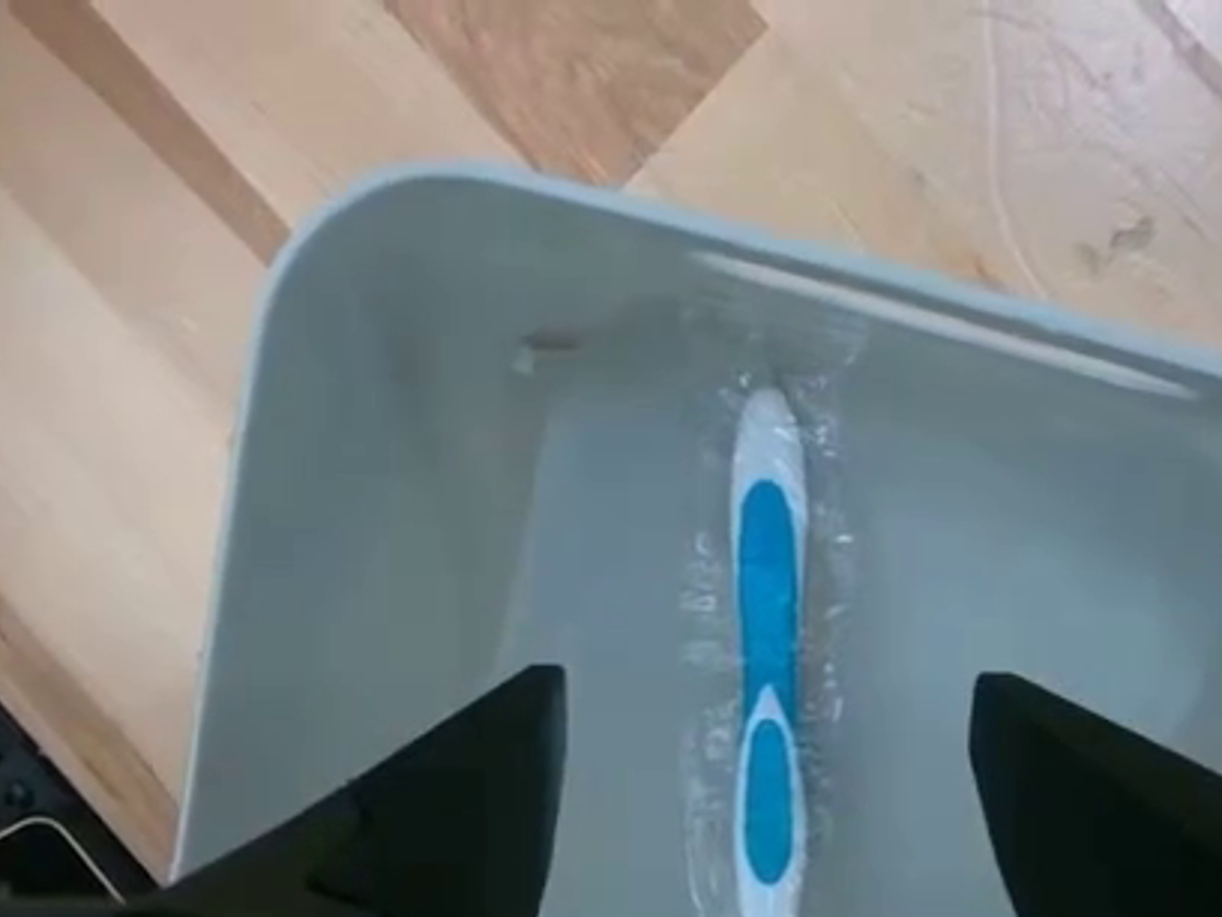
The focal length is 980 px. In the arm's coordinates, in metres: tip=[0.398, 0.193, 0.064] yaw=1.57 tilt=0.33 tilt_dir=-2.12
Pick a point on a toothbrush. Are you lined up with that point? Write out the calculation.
Toothbrush: pixel (768, 462)
Spot straight below the gripper: (848, 575)
Error right in the picture: about -0.014 m
Error up in the picture: about 0.021 m
Picture right, in the arm's axes = (cos(yaw), sin(yaw)) = (cos(1.57), sin(1.57)) = (0.001, 1.000)
Picture up, in the arm's axes = (-sin(yaw), cos(yaw)) = (-1.000, 0.001)
Move = error right * picture right + error up * picture up = -0.014 * (0.001, 1.000) + 0.021 * (-1.000, 0.001) = (-0.021, -0.014) m
New position = tip + move = (0.398, 0.193) + (-0.021, -0.014) = (0.377, 0.179) m
Length of the move = sqrt((-0.021)^2 + (-0.014)^2) = 0.025 m
Lined up (within 0.02 m)? 0.025 >= 0.02, so no
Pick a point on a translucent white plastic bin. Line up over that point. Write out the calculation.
Translucent white plastic bin: pixel (1052, 504)
Spot straight below the gripper: (848, 575)
Error right in the picture: about 0.034 m
Error up in the picture: about 0.014 m
Picture right, in the arm's axes = (cos(yaw), sin(yaw)) = (cos(1.57), sin(1.57)) = (0.001, 1.000)
Picture up, in the arm's axes = (-sin(yaw), cos(yaw)) = (-1.000, 0.001)
Move = error right * picture right + error up * picture up = 0.034 * (0.001, 1.000) + 0.014 * (-1.000, 0.001) = (-0.014, 0.034) m
New position = tip + move = (0.398, 0.193) + (-0.014, 0.034) = (0.384, 0.227) m
Length of the move = sqrt((-0.014)^2 + 0.034^2) = 0.037 m
Lined up already (within 0.02 m)? 0.037 >= 0.02, so no
